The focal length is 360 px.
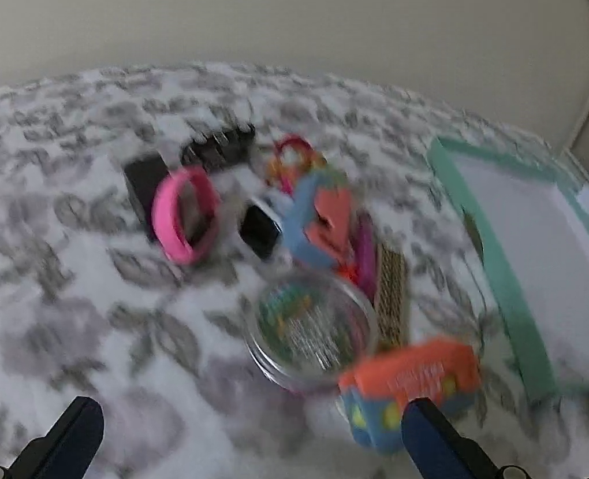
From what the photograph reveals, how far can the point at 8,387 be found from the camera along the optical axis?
0.464 ft

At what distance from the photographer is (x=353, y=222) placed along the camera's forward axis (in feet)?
0.865

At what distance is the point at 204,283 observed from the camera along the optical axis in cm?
21.8

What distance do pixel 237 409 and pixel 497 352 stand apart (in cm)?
18.7

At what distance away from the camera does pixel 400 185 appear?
1.094 feet

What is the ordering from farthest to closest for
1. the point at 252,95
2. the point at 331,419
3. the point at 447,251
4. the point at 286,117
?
the point at 252,95
the point at 286,117
the point at 447,251
the point at 331,419

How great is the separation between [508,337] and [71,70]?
72.6 cm

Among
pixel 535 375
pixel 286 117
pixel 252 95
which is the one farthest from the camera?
pixel 252 95

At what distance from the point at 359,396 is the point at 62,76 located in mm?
639

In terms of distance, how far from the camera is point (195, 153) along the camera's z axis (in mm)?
278

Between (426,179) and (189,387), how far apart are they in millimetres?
304

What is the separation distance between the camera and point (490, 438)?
171 mm

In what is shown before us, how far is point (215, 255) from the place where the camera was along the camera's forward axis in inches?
9.29

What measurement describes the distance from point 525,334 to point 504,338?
0.021m

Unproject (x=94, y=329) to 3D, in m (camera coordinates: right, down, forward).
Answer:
(-0.118, 0.050, 0.181)

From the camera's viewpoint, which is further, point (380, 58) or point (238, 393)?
point (380, 58)

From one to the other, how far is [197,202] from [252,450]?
188 millimetres

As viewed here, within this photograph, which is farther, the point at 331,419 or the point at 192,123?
the point at 192,123

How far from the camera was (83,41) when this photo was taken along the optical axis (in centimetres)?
46.9

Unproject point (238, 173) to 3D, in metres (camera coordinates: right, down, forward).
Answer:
(-0.047, -0.059, 0.305)

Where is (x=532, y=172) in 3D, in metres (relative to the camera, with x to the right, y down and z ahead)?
(0.325, -0.104, 0.400)

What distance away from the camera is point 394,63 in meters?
0.534
